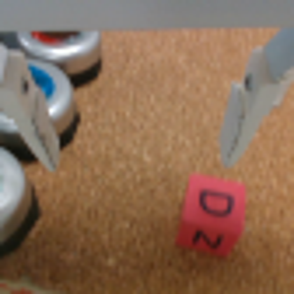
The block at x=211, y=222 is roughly 36 mm across.
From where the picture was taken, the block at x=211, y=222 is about 212 mm away.
